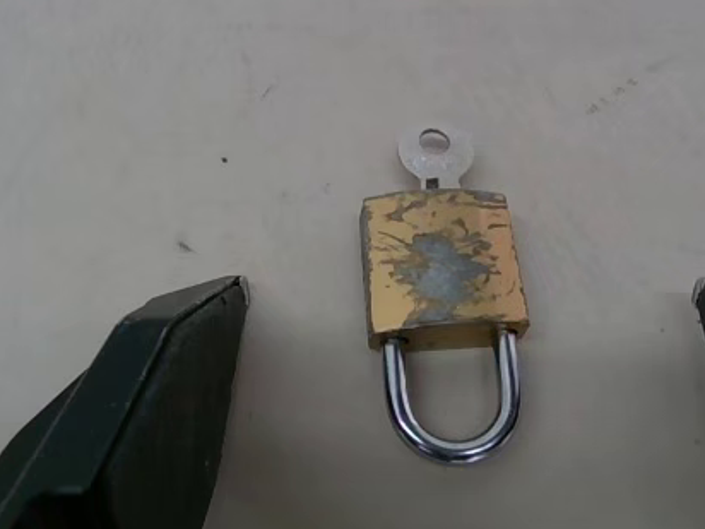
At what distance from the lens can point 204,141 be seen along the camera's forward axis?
4.59 inches

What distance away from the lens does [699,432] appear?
9.2 cm

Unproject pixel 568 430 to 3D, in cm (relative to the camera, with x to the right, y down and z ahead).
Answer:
(3.1, 2.4, 9.3)

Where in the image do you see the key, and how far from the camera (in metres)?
(435, 158), 0.112 metres

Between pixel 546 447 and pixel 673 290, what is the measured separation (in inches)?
1.36

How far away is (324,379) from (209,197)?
36 millimetres

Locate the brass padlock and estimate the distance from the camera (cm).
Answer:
(445,281), 9.6 cm

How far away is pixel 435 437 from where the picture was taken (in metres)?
0.092

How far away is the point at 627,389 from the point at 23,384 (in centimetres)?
8.6

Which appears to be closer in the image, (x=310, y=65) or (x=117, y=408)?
(x=117, y=408)

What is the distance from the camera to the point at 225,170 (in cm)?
11.4

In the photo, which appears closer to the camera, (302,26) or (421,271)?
(421,271)

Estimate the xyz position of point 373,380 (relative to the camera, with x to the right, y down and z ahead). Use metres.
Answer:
(0.003, 0.017, 0.097)

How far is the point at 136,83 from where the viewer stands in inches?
4.82

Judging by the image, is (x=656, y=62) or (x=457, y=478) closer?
(x=457, y=478)

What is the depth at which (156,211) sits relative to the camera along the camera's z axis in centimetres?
11.0

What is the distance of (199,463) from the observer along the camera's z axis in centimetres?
8.3

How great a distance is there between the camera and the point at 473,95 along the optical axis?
0.399ft

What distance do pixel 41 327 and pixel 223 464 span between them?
3.4 cm
